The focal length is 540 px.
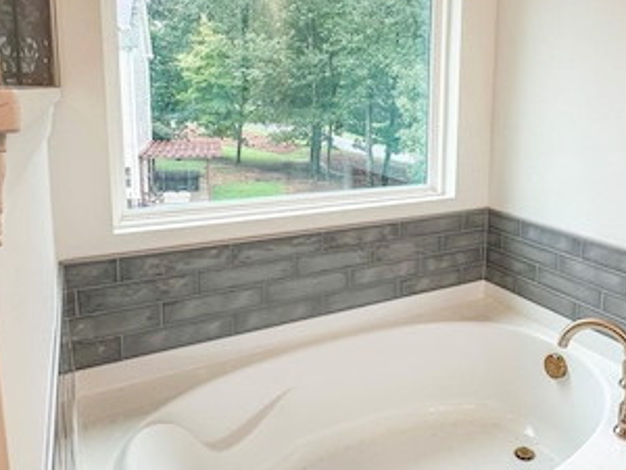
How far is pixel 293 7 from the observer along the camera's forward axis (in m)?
1.85

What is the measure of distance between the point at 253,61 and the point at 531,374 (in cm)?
152

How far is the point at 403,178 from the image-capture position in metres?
2.21

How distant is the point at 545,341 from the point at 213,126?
4.63 feet

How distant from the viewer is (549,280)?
6.38 ft

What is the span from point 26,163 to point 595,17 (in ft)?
5.35

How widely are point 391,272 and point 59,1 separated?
137cm

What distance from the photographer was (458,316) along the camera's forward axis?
2.21 m

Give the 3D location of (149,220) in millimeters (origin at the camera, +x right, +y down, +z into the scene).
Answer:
(-479, -62, 1859)

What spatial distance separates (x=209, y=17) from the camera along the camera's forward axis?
1.78 metres

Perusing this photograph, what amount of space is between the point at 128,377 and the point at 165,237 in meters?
0.43

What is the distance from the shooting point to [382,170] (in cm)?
216

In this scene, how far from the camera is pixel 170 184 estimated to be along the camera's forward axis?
6.18 feet

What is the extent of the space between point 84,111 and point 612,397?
5.82 feet

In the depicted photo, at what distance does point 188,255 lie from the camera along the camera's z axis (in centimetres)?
184

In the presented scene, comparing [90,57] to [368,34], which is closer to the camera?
[90,57]

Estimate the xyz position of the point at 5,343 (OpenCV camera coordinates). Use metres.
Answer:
(-0.25, 0.09, 0.56)

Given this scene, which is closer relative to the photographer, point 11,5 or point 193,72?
point 11,5

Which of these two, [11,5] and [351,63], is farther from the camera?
[351,63]

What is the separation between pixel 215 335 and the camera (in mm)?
1936

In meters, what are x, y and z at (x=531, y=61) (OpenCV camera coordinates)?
(0.84, -0.67, 1.87)
